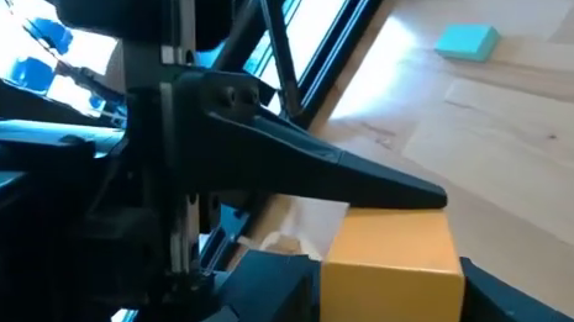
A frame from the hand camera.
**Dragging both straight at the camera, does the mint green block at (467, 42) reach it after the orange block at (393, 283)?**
yes

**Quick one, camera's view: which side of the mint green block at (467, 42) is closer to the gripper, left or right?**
left

